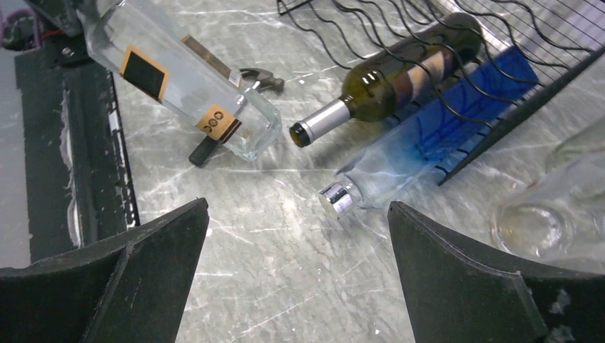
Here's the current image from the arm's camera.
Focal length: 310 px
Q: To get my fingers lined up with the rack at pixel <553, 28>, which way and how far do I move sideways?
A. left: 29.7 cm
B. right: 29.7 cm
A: B. right: 29.7 cm
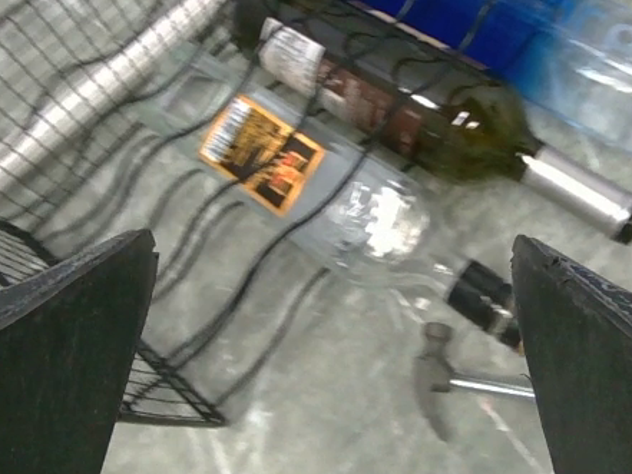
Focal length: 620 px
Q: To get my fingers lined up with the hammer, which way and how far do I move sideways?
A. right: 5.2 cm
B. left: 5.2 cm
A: A. right: 5.2 cm
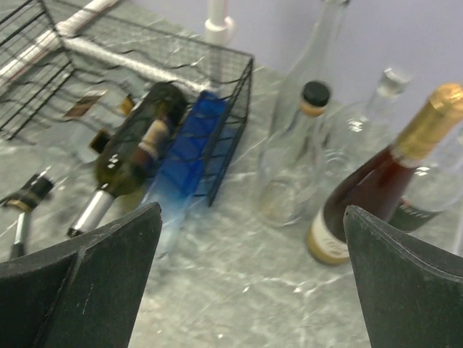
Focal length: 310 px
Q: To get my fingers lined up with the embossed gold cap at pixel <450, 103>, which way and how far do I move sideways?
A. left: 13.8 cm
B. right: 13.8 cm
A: B. right: 13.8 cm
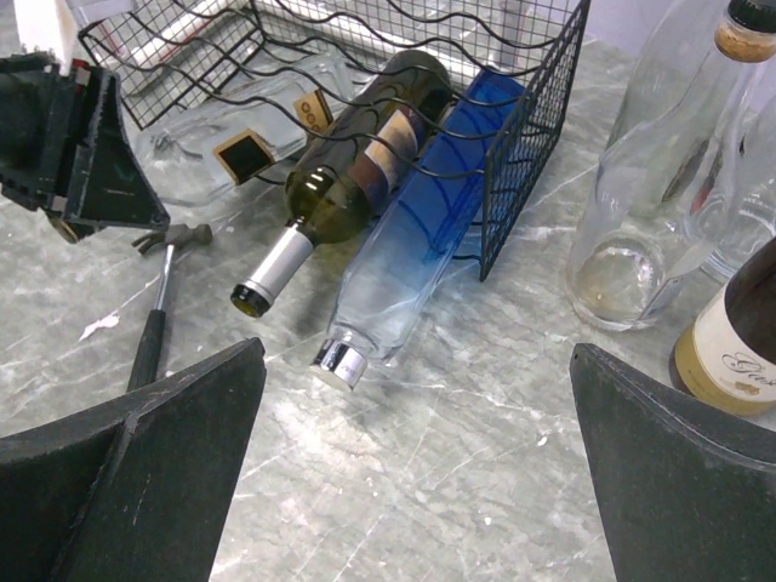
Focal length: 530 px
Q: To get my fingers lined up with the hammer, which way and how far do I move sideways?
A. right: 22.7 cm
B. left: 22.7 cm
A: B. left: 22.7 cm
